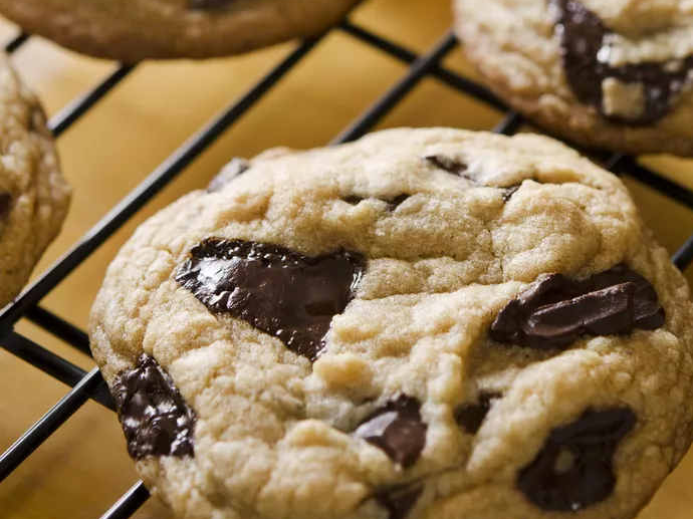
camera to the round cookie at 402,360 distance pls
~244 millimeters
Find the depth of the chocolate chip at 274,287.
~250 millimeters
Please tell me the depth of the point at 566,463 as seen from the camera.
~240 millimeters
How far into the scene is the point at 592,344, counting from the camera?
~247 millimeters
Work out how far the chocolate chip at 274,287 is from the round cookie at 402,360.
~21 millimeters
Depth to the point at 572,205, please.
~260 millimeters
